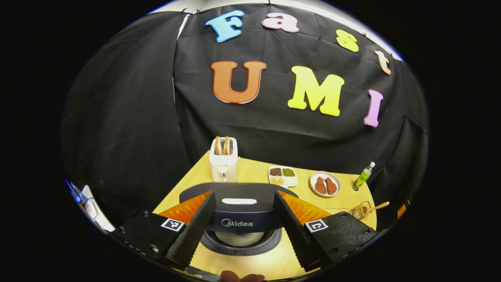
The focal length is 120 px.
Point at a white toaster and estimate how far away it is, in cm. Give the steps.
Location: (223, 161)
Edges: (209, 159), (238, 159)
Size in pixels = 238 - 209 = 29 px
True size ≈ 11.3 cm
Distance from the camera = focal length × true size / size in pixels = 120 × 11.3 / 29 = 46.8 cm
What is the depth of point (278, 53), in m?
0.502
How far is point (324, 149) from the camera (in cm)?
70.8
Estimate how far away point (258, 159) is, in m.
0.818
